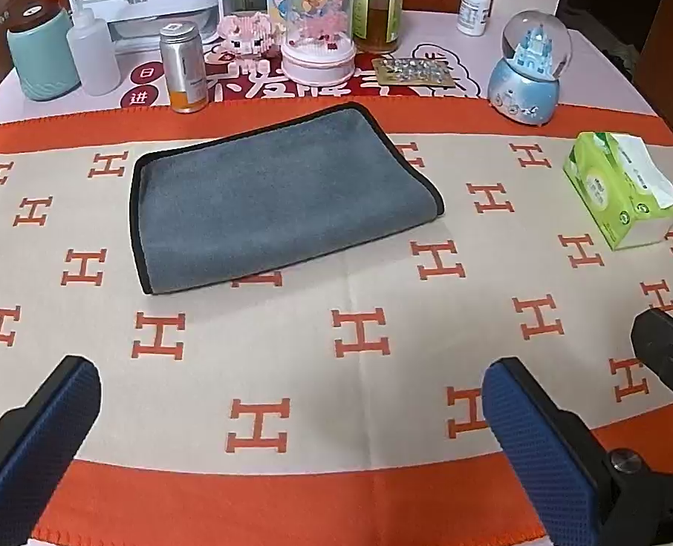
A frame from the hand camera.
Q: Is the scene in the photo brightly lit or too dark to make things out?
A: Brightly lit
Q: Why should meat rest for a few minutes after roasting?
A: Resting helps the meat keep its juices when it is cut.
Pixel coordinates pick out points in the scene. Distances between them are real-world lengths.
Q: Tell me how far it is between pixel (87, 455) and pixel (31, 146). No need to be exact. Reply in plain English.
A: The distance from pixel (87, 455) to pixel (31, 146) is 17 in.
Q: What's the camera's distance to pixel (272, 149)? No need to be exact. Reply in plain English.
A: In this image, the depth of pixel (272, 149) is roughly 19 in.
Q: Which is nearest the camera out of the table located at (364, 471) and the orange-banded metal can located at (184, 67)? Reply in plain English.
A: The table located at (364, 471) and the orange-banded metal can located at (184, 67) differ in depth, and the closer of them is the table.
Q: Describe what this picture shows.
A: A folded gray cloth with black edging lies on a cream and orange cloth patterned with H shapes, with a tissue pack, a snow globe, a can and other small items around the far edge and gripper fingers in the foreground.
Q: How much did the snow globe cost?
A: I can't tell its price from the photo.
